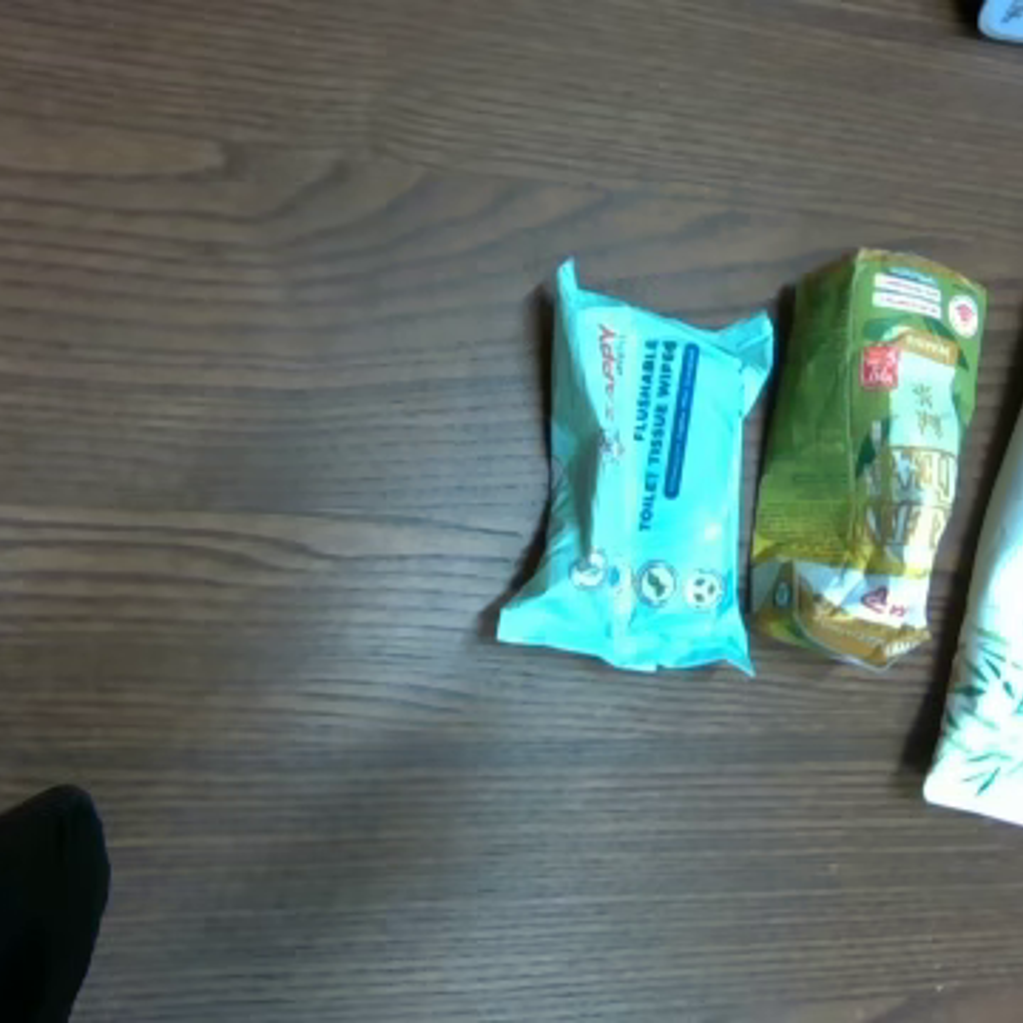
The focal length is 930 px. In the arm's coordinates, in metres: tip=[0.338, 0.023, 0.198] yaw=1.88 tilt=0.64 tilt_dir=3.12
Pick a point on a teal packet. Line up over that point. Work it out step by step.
Teal packet: at (629, 598)
Where the gripper would land: (408, 711)
Error right in the image: about 0.063 m
Error up in the image: about 0.037 m
Image right, in the arm's axes = (cos(yaw), sin(yaw)) = (cos(1.88), sin(1.88)) = (-0.304, 0.953)
Image up, in the arm's axes = (-sin(yaw), cos(yaw)) = (-0.953, -0.304)
Move = error right * image right + error up * image up = 0.063 * (-0.304, 0.953) + 0.037 * (-0.953, -0.304) = (-0.054, 0.049) m
New position = tip + move = (0.338, 0.023) + (-0.054, 0.049) = (0.284, 0.072) m
Length of the move = sqrt((-0.054)^2 + 0.049^2) = 0.073 m
Lined up before the move (within 0.02 m)? 0.073 >= 0.02, so no
